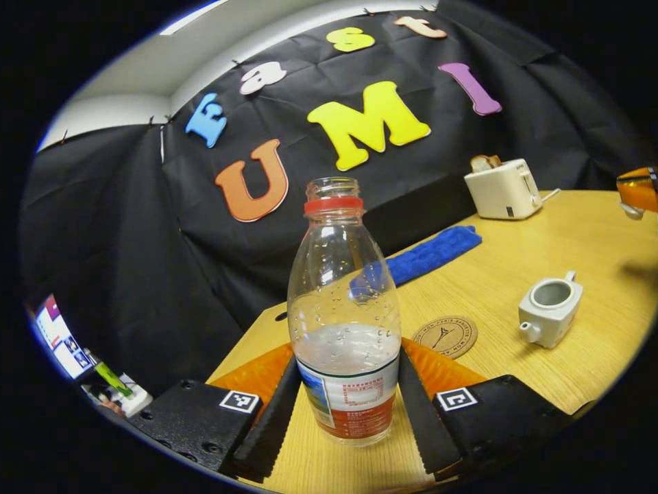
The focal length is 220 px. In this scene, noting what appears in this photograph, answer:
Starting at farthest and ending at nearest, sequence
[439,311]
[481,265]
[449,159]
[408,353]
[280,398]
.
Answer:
[449,159], [481,265], [439,311], [408,353], [280,398]

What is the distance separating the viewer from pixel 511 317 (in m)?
0.179

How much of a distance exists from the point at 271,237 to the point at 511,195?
0.718 meters

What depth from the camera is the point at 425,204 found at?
0.622 m

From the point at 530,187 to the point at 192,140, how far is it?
1255 mm

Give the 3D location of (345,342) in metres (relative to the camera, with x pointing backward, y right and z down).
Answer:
(-0.094, 0.007, 0.051)

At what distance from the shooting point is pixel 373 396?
3.61 inches

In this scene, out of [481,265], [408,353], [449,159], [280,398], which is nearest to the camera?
[280,398]

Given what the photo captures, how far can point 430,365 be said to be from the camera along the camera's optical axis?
0.093 m

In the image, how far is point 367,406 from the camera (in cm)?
9.1

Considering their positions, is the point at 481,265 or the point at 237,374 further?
the point at 481,265

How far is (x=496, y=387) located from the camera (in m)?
0.053

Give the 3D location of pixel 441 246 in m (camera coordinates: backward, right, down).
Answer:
(-0.472, 0.267, -0.002)

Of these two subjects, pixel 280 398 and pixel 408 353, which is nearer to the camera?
pixel 280 398

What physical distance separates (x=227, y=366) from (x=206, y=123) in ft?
3.416

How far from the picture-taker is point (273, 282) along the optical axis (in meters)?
0.751

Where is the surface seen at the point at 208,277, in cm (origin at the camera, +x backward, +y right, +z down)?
(-75.3, -47.3, 13.0)

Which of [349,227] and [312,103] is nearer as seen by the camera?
[349,227]

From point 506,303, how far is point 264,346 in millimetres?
461

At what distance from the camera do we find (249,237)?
0.720 m

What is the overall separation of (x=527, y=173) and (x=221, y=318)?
111.1 cm

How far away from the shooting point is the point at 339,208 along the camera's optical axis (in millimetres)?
101

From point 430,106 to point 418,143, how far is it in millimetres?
186
